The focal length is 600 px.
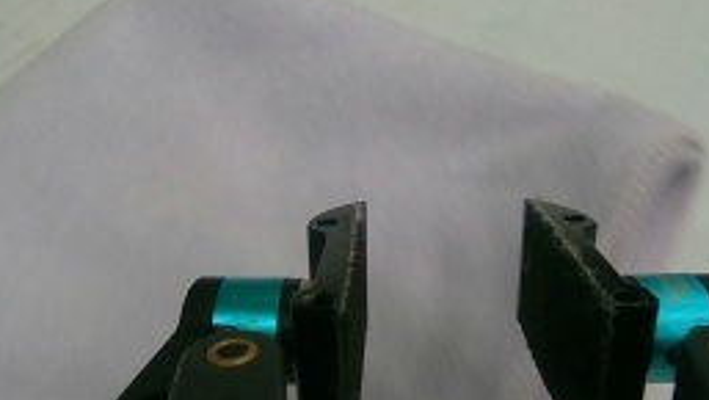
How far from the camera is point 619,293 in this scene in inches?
2.82

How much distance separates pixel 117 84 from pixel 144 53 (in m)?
0.016

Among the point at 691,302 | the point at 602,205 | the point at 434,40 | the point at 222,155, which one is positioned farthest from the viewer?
the point at 434,40

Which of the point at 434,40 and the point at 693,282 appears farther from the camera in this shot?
the point at 434,40

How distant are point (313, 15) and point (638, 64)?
12.1 cm

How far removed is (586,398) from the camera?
7.7 cm

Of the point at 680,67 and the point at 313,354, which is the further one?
the point at 680,67

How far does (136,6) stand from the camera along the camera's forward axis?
0.238 m

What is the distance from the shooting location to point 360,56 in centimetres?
21.9

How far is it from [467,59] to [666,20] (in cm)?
8.4

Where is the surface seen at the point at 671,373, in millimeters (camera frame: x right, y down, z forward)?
(40, 22, 73)

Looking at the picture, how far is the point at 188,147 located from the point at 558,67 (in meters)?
0.131

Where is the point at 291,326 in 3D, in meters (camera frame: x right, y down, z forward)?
(-0.008, 0.017, 0.078)

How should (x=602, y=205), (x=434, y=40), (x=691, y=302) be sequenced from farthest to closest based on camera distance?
(x=434, y=40)
(x=602, y=205)
(x=691, y=302)

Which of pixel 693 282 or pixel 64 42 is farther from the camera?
pixel 64 42

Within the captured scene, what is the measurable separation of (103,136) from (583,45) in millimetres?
172

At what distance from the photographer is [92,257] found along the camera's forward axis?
175mm

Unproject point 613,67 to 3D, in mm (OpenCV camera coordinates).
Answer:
(93, -48, 214)

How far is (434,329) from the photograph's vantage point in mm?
159

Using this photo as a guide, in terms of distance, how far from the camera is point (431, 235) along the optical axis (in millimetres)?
175

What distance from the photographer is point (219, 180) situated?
0.189 metres

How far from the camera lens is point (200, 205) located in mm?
184
